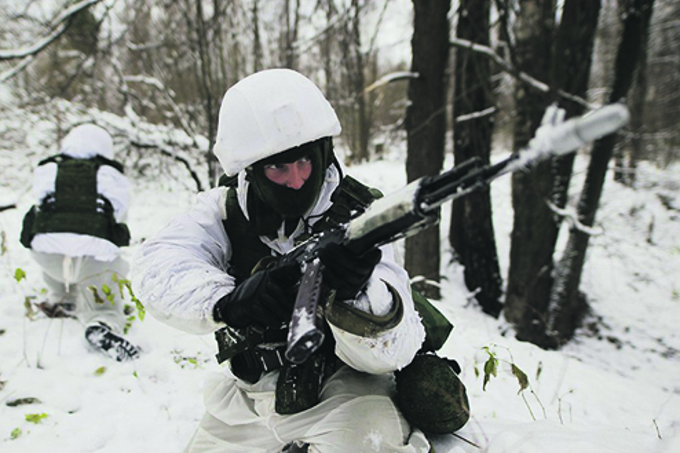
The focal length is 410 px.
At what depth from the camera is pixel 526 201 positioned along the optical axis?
15.4 feet

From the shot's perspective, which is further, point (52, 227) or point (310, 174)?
point (52, 227)

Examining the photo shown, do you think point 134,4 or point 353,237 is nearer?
point 353,237

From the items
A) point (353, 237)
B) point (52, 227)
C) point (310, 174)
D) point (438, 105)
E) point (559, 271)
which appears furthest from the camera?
point (559, 271)

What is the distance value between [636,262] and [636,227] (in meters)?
3.57

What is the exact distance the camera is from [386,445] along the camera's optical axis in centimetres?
169

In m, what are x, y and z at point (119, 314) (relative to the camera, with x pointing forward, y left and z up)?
(3.40, 1.94, -0.78)

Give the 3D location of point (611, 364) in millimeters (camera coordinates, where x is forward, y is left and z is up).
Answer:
(5795, -3649, -1884)

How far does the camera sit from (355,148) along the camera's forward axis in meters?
14.0

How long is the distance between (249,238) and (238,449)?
3.35 ft

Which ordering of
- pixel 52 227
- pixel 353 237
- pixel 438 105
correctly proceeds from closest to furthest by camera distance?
pixel 353 237
pixel 52 227
pixel 438 105

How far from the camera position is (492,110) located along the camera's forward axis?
213 inches

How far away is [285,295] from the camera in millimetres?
1549

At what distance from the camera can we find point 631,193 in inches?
536

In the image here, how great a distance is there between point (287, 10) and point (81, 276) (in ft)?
31.8

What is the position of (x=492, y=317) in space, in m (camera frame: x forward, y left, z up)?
(5.84, -2.09, -1.28)

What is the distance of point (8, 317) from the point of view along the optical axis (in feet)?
11.1

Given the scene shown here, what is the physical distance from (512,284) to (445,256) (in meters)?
1.67

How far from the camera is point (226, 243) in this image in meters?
2.02

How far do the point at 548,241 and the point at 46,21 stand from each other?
5.85 m

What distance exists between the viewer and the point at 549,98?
424cm

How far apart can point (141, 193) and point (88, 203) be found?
551 cm
